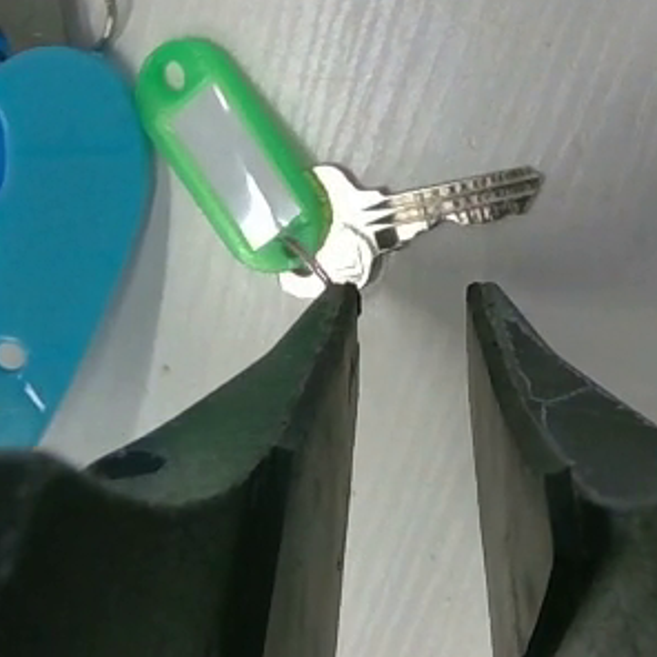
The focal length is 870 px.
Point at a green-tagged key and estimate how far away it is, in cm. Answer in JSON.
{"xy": [214, 129], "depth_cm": 16.2}
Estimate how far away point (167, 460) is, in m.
0.075
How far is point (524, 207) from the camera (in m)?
0.151
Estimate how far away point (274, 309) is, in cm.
17.0
